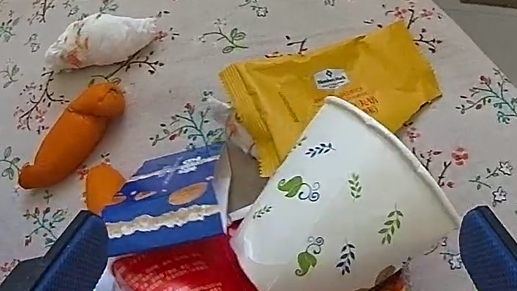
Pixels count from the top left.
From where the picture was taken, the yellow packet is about 0.271 m away.
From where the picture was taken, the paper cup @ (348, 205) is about 0.162 m away.
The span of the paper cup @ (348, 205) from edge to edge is 0.081 m.
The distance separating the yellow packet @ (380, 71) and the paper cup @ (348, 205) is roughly 0.128 m.
